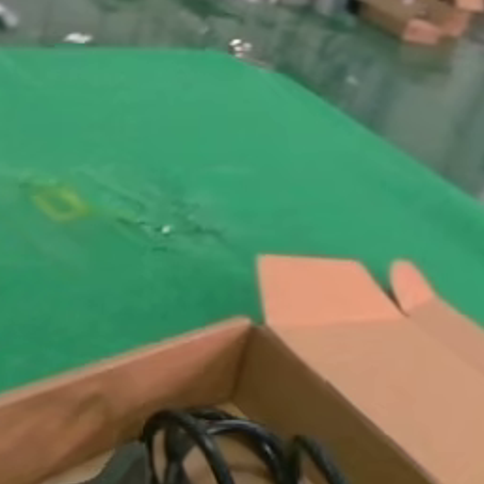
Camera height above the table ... 29.2 centimetres
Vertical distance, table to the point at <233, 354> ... 3.5 centimetres
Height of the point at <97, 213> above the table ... 0.0 centimetres
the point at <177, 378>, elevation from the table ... 3.5 centimetres
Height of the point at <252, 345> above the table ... 4.1 centimetres
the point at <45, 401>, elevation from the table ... 5.2 centimetres
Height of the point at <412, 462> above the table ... 5.0 centimetres
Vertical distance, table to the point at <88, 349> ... 0.0 centimetres
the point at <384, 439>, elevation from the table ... 5.0 centimetres
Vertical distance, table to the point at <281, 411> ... 2.2 centimetres
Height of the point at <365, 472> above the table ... 3.0 centimetres
